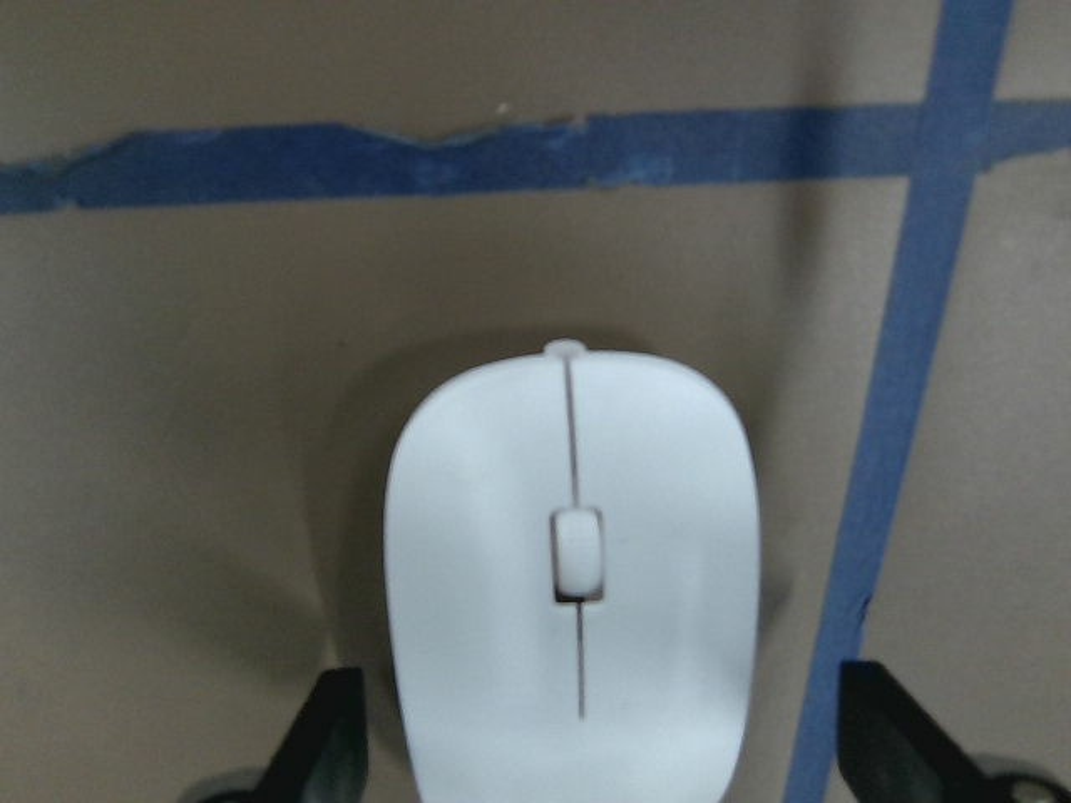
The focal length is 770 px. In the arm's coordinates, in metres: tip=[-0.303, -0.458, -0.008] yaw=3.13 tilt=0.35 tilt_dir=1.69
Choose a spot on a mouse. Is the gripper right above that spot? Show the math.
Mouse: at (571, 514)
Spot straight below the gripper: (597, 686)
Gap right in the picture ~ -0.007 m
Gap up in the picture ~ 0.056 m
Picture right, in the arm's axes = (cos(yaw), sin(yaw)) = (cos(3.13), sin(3.13)) = (-1.000, 0.012)
Picture up, in the arm's axes = (-sin(yaw), cos(yaw)) = (-0.012, -1.000)
Move = gap right * picture right + gap up * picture up = -0.007 * (-1.000, 0.012) + 0.056 * (-0.012, -1.000) = (0.006, -0.056) m
New position = tip + move = (-0.303, -0.458) + (0.006, -0.056) = (-0.297, -0.514) m
Distance to move = sqrt(0.006**2 + (-0.056)**2) = 0.056 m
Lined up (within 0.02 m)? 0.056 >= 0.02, so no
